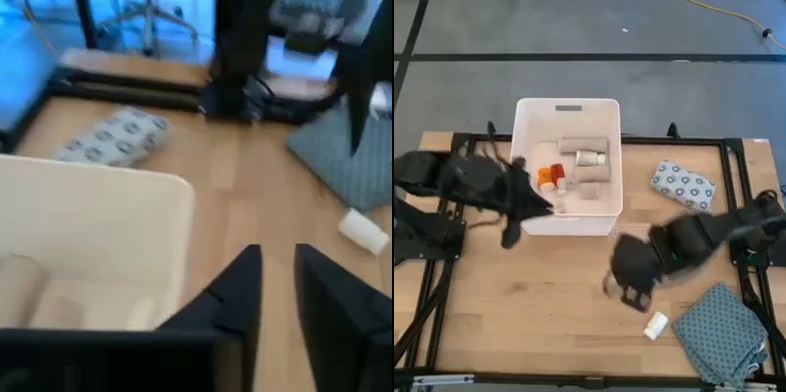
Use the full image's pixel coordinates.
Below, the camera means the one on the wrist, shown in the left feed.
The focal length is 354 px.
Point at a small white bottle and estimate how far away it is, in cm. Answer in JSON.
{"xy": [363, 231], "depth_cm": 53.7}
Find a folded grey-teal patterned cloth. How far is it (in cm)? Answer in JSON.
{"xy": [372, 158], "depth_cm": 61.9}
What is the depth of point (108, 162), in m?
0.55
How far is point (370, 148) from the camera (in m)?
0.63
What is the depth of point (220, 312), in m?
0.07
